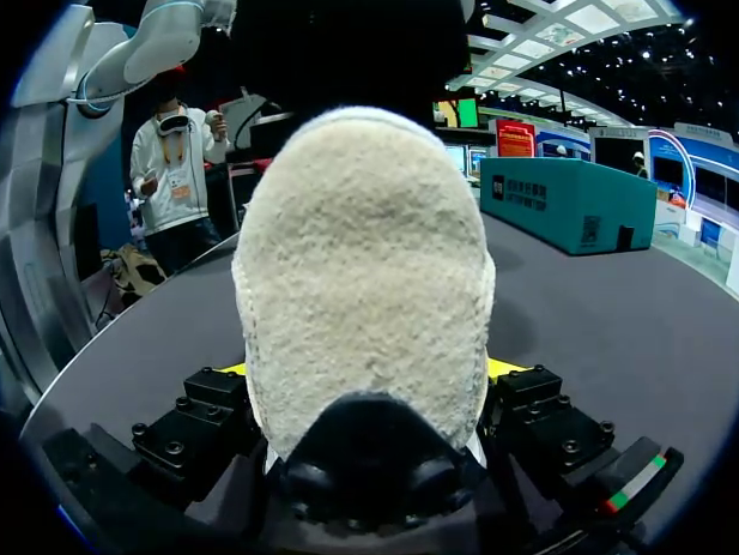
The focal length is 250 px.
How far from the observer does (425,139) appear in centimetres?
5.1

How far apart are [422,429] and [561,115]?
30.206 feet

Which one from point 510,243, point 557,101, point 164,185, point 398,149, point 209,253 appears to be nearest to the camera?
point 398,149

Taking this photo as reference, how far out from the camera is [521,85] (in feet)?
15.941

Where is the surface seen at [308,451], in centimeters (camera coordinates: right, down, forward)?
(-1.4, 4.0, 4.7)

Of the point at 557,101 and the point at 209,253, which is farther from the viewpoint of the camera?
the point at 557,101

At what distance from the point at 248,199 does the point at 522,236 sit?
2069 millimetres

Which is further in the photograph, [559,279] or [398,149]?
[559,279]

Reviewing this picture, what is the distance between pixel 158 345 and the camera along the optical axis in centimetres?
16.5

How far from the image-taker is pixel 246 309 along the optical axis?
56mm

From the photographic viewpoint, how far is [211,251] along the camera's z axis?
44.6 cm

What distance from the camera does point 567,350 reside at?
0.438ft

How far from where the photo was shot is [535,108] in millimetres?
5134

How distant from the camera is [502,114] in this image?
5.584 m

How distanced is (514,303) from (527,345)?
0.059 meters

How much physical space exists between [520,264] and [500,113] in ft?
26.274

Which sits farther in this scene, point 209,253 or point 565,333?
point 209,253

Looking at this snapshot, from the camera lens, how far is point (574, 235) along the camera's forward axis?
27.5 cm

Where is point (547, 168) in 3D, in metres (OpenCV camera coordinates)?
(0.286, -0.171, 0.305)

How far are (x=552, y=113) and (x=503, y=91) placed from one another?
5.837ft

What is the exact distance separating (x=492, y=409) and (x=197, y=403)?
100mm

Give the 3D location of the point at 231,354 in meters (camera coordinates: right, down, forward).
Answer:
(-0.102, 0.058, 0.163)

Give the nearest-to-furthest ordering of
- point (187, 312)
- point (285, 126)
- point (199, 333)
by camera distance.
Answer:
point (285, 126), point (199, 333), point (187, 312)
